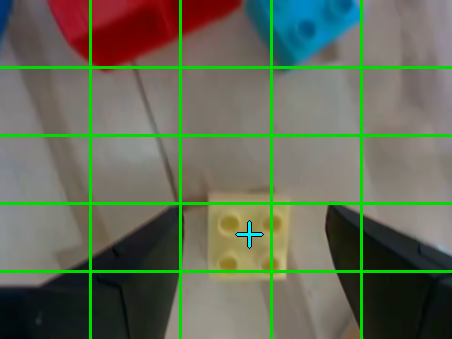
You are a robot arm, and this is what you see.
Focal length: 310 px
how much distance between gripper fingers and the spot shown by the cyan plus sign 1.6 cm
